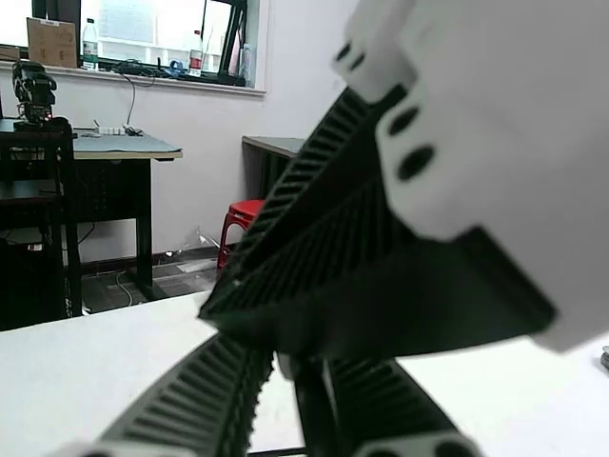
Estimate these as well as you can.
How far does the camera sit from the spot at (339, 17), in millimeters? 2612 millimeters
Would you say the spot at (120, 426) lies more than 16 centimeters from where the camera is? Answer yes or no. No
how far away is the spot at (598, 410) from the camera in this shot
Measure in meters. 0.429 meters
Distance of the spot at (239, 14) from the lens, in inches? 96.4 inches
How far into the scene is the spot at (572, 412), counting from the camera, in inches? 16.6 inches
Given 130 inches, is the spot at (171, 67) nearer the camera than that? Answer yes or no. Yes
